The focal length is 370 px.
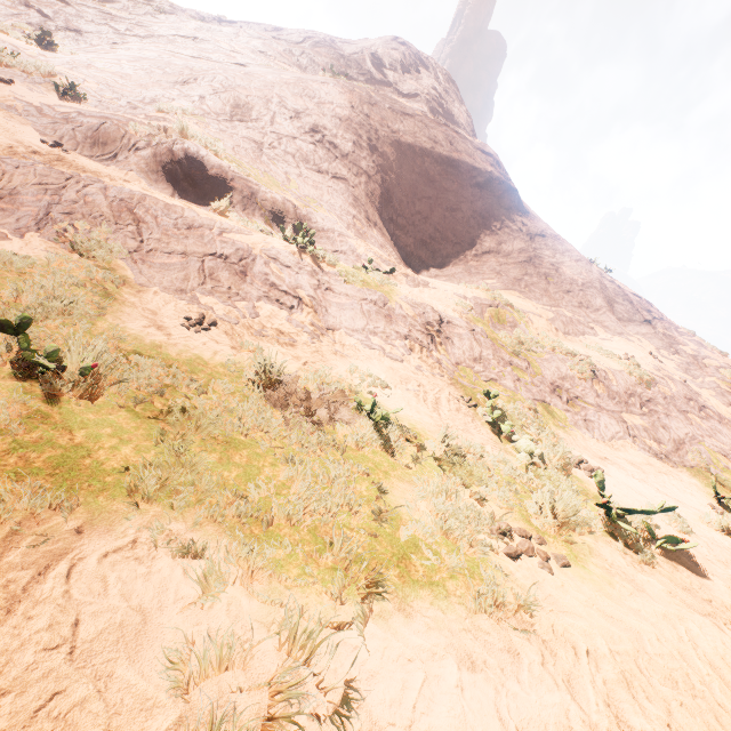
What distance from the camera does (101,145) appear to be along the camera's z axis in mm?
8305

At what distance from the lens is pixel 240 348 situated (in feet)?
16.6

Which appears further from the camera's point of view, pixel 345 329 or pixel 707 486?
pixel 707 486

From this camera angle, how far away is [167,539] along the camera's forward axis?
2082mm

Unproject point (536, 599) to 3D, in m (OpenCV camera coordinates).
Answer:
(1.31, 1.79, 2.79)

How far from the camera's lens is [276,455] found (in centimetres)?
334

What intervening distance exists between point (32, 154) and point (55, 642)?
824 cm

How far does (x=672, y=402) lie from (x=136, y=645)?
45.4 ft

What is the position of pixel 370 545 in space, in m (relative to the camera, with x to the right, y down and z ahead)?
(0.04, 1.31, 2.65)

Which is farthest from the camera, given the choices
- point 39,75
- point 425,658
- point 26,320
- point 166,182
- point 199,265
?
point 39,75

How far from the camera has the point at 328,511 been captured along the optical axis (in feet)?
9.18

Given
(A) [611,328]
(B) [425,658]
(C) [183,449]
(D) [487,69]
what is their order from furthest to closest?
(D) [487,69] > (A) [611,328] > (C) [183,449] > (B) [425,658]

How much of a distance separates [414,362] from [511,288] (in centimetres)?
942

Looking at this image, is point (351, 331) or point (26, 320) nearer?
point (26, 320)

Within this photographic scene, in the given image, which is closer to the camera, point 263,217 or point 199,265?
point 199,265

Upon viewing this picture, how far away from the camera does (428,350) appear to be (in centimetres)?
766

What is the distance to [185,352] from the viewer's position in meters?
4.53

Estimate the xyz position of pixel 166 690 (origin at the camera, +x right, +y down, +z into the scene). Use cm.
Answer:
(-76, 123, 138)

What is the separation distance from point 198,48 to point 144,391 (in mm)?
23537

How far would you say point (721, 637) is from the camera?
10.6 ft

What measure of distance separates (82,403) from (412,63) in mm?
36746

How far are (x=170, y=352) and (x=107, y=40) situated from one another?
22.8 meters

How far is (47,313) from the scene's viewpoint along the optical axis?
3.92 metres
